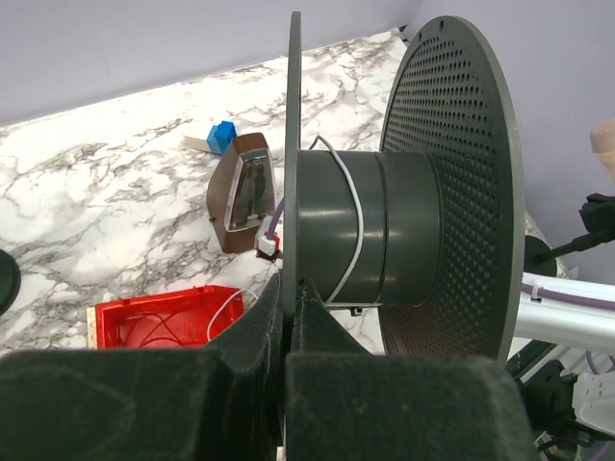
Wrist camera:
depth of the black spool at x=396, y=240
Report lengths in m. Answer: 0.155 m
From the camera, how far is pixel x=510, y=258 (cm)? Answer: 10.6 cm
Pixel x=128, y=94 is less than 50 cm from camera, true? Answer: no
